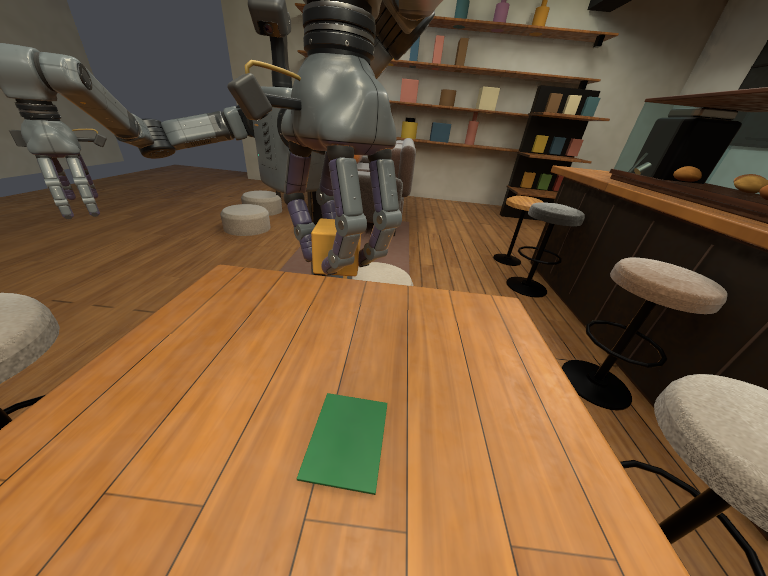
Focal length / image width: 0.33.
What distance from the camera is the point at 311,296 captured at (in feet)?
2.772

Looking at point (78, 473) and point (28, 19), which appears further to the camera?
point (28, 19)

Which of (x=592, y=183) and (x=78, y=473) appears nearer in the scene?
(x=78, y=473)

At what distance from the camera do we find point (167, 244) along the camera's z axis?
2.753 m

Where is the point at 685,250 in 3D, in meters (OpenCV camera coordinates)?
(1.561, -0.194, 1.459)

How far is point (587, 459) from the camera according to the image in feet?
1.604

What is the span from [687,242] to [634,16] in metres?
4.785

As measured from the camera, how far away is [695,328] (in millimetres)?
1370

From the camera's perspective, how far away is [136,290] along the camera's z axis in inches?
81.38

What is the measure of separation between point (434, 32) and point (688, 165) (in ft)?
12.949

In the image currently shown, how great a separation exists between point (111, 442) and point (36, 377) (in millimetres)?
1598

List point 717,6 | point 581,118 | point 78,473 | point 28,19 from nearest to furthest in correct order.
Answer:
point 78,473, point 581,118, point 717,6, point 28,19

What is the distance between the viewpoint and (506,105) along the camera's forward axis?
15.054 ft

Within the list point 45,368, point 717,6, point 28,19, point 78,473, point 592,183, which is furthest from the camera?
point 28,19

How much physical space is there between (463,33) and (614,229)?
13.341 ft

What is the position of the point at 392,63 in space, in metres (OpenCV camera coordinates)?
(0.128, -3.376, 4.236)

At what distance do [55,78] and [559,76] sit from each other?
5.382m

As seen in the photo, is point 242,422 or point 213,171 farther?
point 213,171

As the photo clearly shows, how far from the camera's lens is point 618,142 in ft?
15.528

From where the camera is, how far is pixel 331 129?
0.221 meters

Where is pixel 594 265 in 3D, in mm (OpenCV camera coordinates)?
(1571, -168, 2102)

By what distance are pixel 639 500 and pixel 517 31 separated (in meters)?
5.536

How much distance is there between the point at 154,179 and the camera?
483.2 centimetres
